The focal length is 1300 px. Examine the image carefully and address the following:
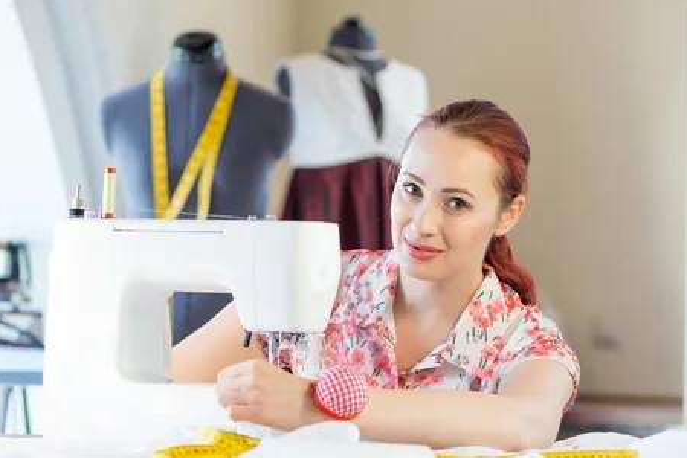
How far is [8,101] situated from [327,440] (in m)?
2.82

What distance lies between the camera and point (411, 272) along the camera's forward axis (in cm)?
193

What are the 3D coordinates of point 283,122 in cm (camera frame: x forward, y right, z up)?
(360, -17, 29)

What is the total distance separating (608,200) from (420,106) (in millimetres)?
1643

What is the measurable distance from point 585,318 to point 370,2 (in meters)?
1.72

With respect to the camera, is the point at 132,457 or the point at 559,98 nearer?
the point at 132,457

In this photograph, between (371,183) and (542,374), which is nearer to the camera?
(542,374)

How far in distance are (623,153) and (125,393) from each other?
435 cm

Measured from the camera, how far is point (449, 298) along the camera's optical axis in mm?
2005

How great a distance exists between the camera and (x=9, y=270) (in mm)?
3954

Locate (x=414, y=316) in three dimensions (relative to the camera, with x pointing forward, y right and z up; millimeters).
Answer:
(2030, 111, -138)

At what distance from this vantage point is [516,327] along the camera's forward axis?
6.51 ft

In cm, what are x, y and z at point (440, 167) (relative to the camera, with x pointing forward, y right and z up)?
(194, 15, 9)

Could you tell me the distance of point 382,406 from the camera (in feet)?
4.95

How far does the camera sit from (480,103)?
2.01m

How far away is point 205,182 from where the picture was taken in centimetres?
349

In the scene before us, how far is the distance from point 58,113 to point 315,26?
2252mm

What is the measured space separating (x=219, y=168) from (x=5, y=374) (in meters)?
0.88

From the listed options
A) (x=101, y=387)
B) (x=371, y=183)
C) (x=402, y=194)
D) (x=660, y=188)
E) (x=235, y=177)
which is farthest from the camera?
(x=660, y=188)

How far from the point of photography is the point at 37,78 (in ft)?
12.4

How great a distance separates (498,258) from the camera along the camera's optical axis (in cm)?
212

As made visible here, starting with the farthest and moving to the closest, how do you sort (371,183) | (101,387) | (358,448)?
(371,183) > (101,387) > (358,448)

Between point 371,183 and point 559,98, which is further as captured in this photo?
point 559,98
